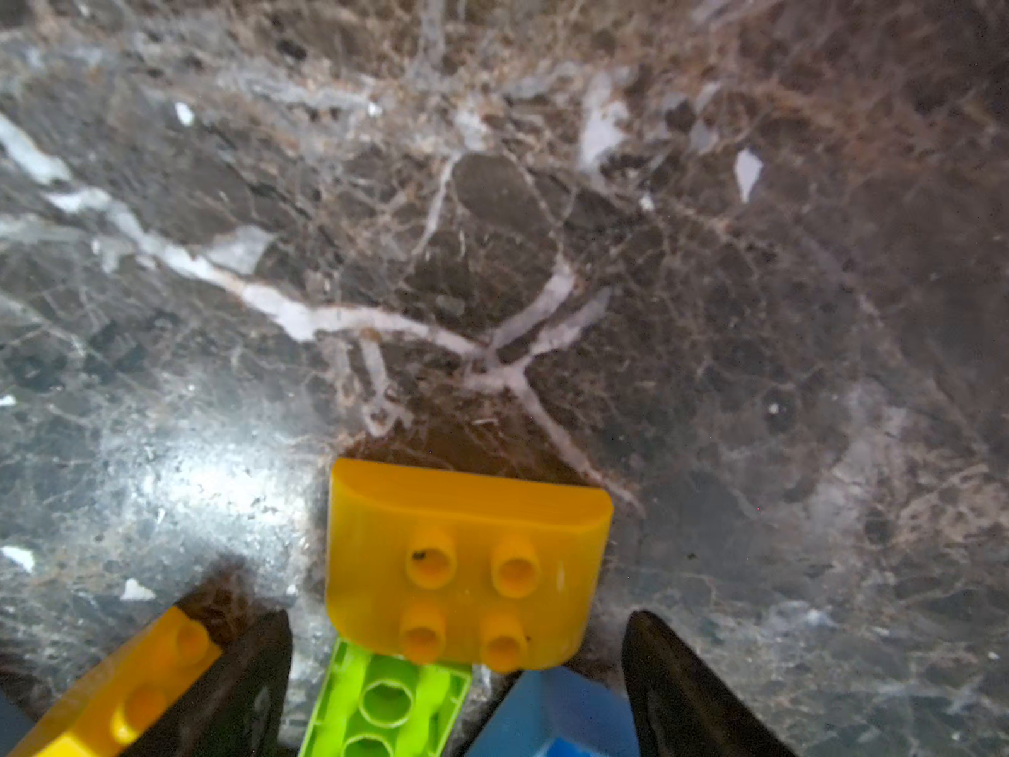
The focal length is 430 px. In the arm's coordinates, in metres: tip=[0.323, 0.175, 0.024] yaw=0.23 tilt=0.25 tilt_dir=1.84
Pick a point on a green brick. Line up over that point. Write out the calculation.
Green brick: pixel (389, 705)
Spot straight below the gripper: (449, 635)
Error right in the image ≈ -0.014 m
Error up in the image ≈ -0.022 m
Image right, in the arm's axes = (cos(yaw), sin(yaw)) = (cos(0.23), sin(0.23)) = (0.974, 0.228)
Image up, in the arm's axes = (-sin(yaw), cos(yaw)) = (-0.228, 0.974)
Move = error right × image right + error up × image up = -0.014 × (0.974, 0.228) + (-0.022) × (-0.228, 0.974) = (-0.009, -0.025) m
Target = tip + move = (0.323, 0.175) + (-0.009, -0.025) = (0.314, 0.150) m
Distance to move = √((-0.009)² + (-0.025)²) = 0.027 m
Lined up to begin with (within 0.02 m)? 0.027 ≥ 0.02, so no
